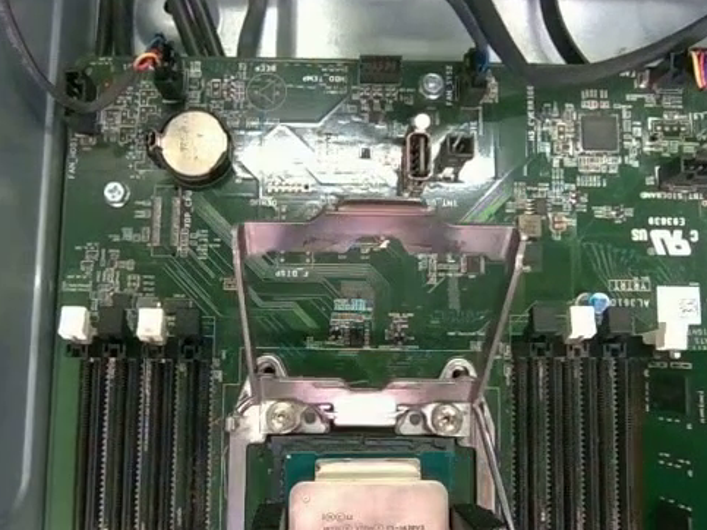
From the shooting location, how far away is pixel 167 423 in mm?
161

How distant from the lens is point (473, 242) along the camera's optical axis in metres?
0.175

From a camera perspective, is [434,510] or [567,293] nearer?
[434,510]

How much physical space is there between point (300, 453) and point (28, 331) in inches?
3.27

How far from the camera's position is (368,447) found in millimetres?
157

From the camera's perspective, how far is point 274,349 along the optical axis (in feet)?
0.551

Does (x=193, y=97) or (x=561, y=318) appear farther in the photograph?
(x=193, y=97)

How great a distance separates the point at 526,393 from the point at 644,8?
13.9cm

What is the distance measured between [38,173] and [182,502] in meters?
0.102

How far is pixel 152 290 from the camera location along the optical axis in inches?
6.67

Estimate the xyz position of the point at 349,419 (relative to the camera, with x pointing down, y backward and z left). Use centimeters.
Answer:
(4.3, -16.0, 0.1)

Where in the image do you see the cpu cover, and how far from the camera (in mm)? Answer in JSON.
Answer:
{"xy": [375, 230], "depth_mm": 172}

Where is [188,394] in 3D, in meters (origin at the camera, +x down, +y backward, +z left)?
(0.037, -0.162, 0.047)

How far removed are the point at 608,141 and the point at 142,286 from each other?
14.8cm

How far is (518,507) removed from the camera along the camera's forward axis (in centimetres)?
16.2

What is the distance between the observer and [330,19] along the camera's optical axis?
0.201 m

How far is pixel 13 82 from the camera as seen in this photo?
15.1cm
